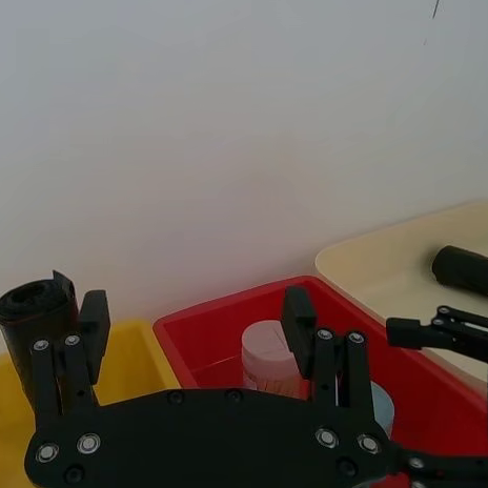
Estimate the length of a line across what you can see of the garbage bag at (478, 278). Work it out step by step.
Real span ≈ 4.4 cm
Edges: (474, 292), (485, 257)
Apparent span = √((485 - 474)² + (292 - 257)²) = 37 px
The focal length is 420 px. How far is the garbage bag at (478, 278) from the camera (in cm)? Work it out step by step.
Distance = focal length × real span / apparent span = 420 × 4.4 / 37 = 49.9 cm
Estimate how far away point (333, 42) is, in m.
0.375
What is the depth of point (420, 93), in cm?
43.7
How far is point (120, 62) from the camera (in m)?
0.320
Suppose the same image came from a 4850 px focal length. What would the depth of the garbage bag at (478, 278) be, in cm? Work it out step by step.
Distance = focal length × real span / apparent span = 4850 × 4.4 / 37 = 576.8 cm
